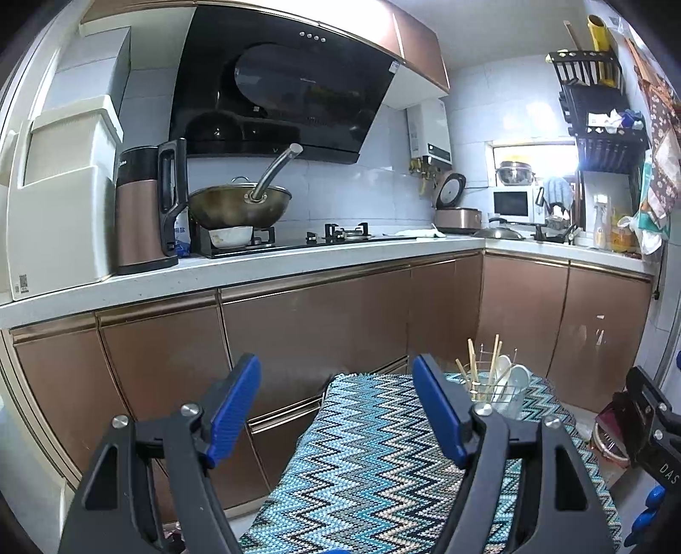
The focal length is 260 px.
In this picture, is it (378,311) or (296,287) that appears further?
(378,311)

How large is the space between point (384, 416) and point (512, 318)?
916 mm

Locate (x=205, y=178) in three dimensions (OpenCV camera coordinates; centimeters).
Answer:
(-52.1, -42.9, 87.9)

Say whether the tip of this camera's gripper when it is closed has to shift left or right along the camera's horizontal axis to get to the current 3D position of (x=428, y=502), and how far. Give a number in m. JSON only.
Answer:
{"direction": "right", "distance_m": 0.141}

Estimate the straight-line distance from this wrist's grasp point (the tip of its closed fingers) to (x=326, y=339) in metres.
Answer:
0.52

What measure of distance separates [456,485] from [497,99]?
2105mm

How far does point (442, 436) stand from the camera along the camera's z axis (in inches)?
3.29

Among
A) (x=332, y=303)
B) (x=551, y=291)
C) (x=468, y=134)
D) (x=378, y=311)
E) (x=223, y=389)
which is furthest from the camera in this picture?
(x=468, y=134)

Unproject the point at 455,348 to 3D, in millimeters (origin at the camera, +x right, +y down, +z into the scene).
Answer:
(542, 281, 1089)

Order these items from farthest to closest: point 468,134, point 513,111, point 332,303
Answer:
point 468,134 → point 513,111 → point 332,303

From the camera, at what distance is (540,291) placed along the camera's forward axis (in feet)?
2.97

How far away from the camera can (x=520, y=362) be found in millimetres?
1015

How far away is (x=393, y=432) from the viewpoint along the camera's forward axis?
45.7 centimetres

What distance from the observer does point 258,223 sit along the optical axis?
0.71 metres

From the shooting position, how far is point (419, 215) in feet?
5.36

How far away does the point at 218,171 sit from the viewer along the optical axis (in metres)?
0.90

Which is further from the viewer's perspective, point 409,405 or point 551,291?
point 551,291

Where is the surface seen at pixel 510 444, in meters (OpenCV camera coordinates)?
(0.060, 0.054, 0.063)

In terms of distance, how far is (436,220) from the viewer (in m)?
1.61

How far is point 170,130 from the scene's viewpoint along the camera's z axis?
64.7 cm

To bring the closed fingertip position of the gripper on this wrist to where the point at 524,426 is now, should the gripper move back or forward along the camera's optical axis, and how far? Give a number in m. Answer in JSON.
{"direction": "back", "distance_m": 0.062}

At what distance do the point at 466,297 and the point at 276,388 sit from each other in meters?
0.90

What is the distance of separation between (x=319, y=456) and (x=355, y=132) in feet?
4.03

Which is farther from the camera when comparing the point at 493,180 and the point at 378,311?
the point at 493,180

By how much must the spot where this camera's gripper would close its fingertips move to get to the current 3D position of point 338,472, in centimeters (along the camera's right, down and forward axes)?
(0.2, 28.2, 23.6)

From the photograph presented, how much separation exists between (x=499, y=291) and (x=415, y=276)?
1.961 ft

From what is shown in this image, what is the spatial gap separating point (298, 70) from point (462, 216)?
1243mm
